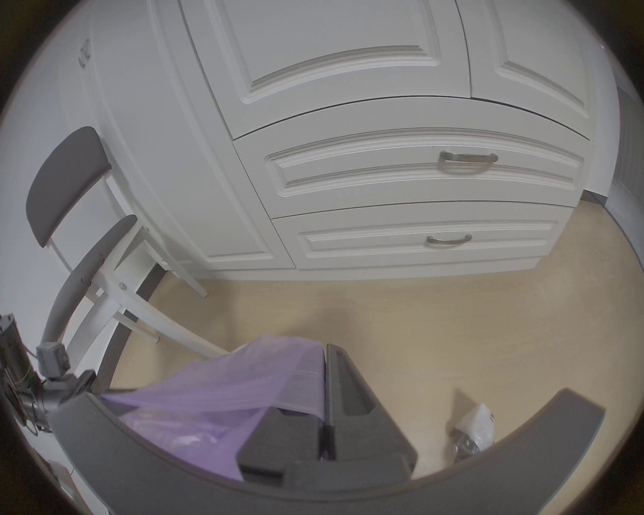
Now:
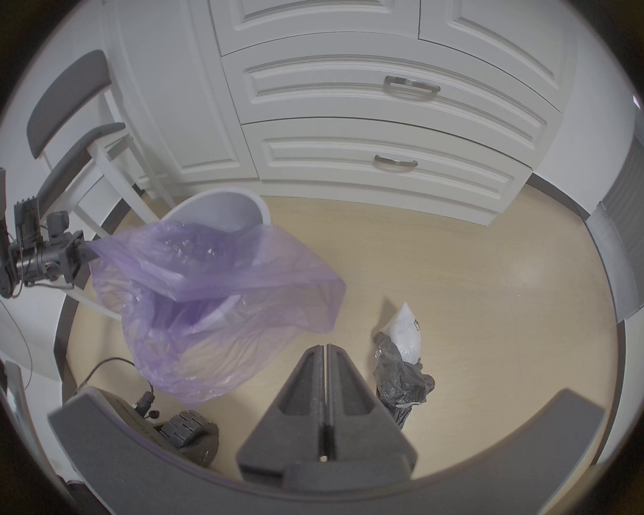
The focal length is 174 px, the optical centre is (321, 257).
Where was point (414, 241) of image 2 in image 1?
[472, 314]
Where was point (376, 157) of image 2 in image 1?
[428, 238]
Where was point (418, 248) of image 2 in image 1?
[478, 321]
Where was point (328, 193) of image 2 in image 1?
[373, 275]
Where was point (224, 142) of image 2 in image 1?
[253, 236]
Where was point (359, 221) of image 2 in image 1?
[412, 303]
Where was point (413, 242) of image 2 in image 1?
[472, 316]
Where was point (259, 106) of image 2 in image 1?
[290, 199]
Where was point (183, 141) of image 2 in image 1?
[205, 233]
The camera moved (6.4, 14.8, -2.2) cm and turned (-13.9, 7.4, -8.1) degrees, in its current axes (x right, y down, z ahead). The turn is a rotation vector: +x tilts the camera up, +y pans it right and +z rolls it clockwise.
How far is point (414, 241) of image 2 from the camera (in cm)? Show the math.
Same point in image 1: (472, 314)
Lens distortion: too large to triangulate
Estimated depth ≈ 44.8 cm
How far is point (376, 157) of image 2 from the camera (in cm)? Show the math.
Same point in image 1: (428, 238)
Lens distortion: too large to triangulate
Estimated depth ≈ 37.3 cm
